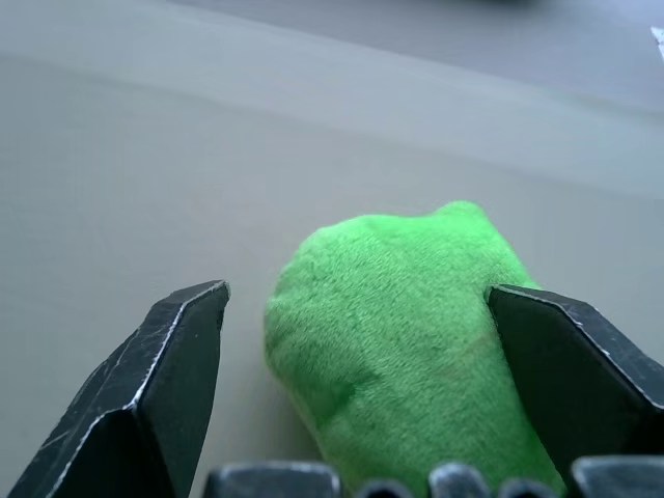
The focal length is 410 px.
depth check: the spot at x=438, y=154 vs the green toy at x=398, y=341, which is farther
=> The spot at x=438, y=154
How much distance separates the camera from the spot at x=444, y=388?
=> 8.7 centimeters
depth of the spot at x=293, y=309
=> 10.0 centimeters
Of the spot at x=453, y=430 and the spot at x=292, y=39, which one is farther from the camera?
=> The spot at x=292, y=39
